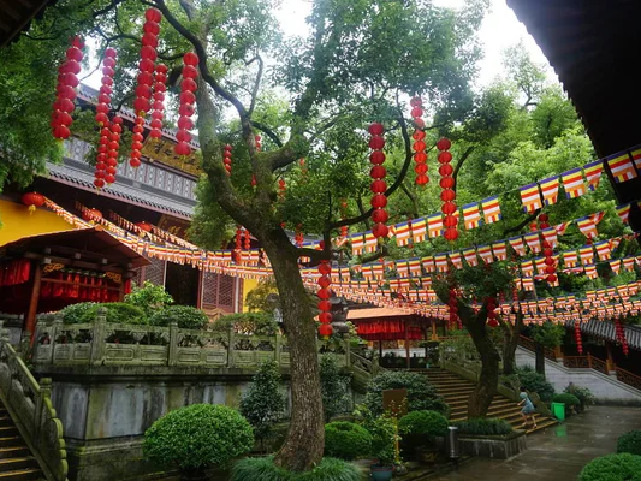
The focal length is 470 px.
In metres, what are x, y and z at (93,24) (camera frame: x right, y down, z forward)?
(-4.07, -3.87, 8.49)

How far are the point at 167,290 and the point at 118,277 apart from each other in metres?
6.13

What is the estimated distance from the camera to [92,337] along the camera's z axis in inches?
377

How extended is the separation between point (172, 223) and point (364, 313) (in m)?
13.3

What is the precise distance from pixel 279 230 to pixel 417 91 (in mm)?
3711

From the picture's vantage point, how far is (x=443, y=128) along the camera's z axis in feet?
32.7

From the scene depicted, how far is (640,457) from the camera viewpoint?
5.67 metres

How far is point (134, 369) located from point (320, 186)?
5.39 metres

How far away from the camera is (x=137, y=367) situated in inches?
385

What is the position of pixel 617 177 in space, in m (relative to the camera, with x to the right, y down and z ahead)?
(3.77, -0.80, 6.03)

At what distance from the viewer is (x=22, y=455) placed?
8.58 m

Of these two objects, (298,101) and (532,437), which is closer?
(298,101)

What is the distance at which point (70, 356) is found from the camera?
9.72 m

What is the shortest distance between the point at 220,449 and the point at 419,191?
11.6 meters

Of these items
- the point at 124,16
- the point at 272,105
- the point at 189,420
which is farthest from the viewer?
the point at 272,105

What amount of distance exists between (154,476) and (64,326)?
3668 mm

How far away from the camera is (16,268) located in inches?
544

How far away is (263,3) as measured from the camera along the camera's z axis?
10459 millimetres

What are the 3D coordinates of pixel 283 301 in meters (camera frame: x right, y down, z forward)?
(-0.65, 1.06, 8.30)

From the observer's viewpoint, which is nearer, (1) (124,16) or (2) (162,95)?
(2) (162,95)

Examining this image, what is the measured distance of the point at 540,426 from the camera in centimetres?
1915

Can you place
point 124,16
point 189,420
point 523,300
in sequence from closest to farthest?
1. point 189,420
2. point 124,16
3. point 523,300

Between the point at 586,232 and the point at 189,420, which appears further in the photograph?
the point at 586,232
